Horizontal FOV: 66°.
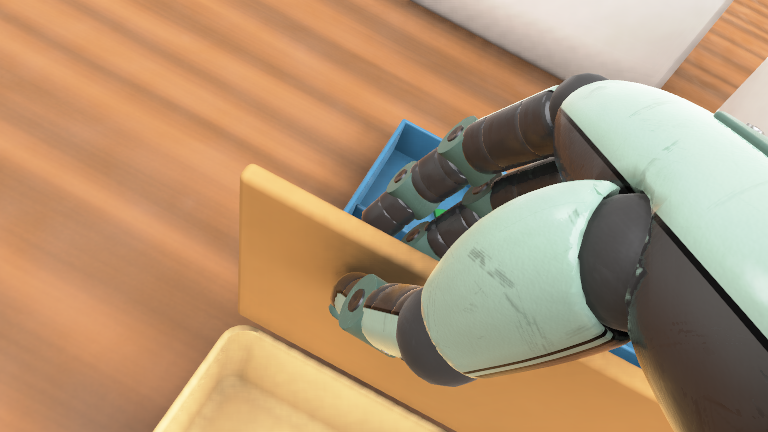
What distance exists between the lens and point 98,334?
253 mm

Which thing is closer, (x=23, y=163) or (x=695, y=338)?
(x=695, y=338)

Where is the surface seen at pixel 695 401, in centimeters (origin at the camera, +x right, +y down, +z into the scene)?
(3.1, 1.9, 5.9)

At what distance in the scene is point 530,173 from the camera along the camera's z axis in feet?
0.466

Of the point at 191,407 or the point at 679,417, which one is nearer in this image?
the point at 679,417

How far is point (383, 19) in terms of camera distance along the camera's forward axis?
0.486 meters

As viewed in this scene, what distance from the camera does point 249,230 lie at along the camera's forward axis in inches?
6.32

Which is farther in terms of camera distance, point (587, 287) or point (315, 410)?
point (315, 410)

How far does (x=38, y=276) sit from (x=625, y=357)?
0.971 ft

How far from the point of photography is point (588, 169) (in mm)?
90

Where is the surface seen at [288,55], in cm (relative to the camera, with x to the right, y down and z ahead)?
(-6.8, -11.4, 41.7)

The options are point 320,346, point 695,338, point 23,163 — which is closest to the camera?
point 695,338

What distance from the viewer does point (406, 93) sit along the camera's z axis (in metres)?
0.431

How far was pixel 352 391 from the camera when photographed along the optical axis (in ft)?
0.736

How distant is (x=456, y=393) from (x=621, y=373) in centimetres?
6.4

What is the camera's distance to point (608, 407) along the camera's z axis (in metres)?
0.150

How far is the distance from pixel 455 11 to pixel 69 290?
380 mm

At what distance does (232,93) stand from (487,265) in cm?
32.2

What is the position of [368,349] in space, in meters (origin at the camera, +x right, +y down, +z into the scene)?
(-0.005, 0.044, 0.193)

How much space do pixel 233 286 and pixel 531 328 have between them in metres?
0.227

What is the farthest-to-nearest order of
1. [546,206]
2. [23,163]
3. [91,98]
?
1. [91,98]
2. [23,163]
3. [546,206]

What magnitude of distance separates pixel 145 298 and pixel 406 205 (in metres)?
0.163

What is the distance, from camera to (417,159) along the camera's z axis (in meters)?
0.381
